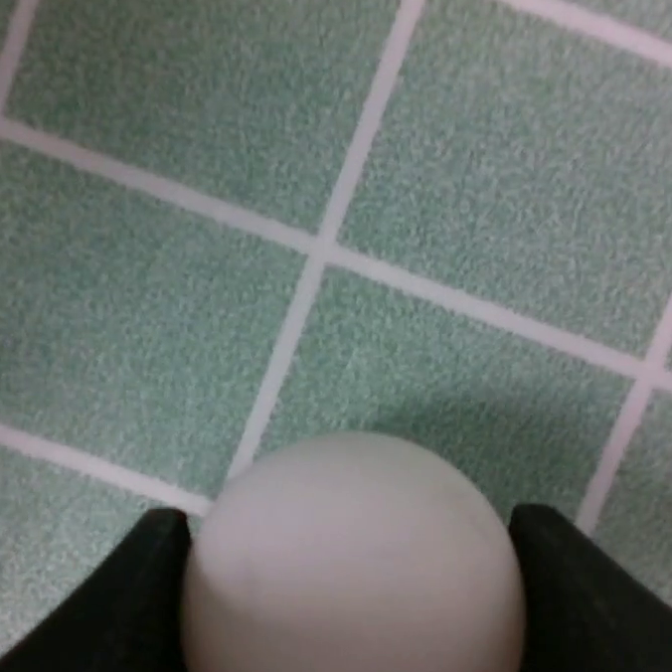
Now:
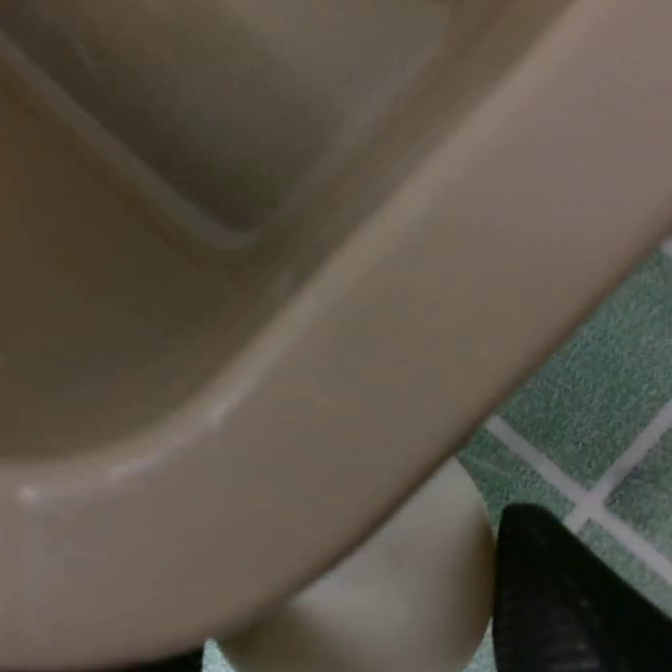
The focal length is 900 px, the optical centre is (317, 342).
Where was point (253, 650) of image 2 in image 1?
out of view
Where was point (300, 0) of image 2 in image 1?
out of view
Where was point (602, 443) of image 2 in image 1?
out of view
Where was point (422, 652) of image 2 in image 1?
out of view
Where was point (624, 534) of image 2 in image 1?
out of view
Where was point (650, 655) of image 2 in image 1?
on the gripper
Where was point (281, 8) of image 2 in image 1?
out of view
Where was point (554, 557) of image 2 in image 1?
on the gripper
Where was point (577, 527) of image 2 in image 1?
out of view
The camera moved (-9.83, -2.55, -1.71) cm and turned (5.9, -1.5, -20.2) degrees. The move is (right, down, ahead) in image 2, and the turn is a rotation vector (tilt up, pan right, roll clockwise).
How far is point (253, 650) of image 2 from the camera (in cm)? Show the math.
Match in image 1: out of view, so can't triangulate
Depth by eye ≈ 10.9 cm
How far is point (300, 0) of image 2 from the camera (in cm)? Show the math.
Match in image 1: out of view, so can't triangulate
Depth by eye ≈ 14.5 cm
